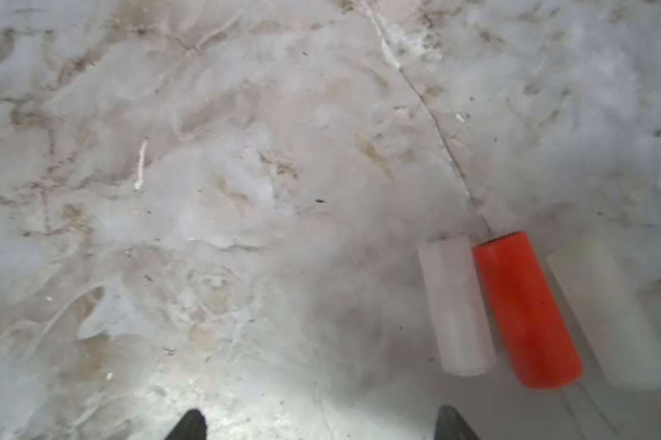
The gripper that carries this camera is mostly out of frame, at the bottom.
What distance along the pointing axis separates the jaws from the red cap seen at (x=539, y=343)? 1.8 cm
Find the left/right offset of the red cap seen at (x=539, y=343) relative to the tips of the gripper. right: 5.8 cm
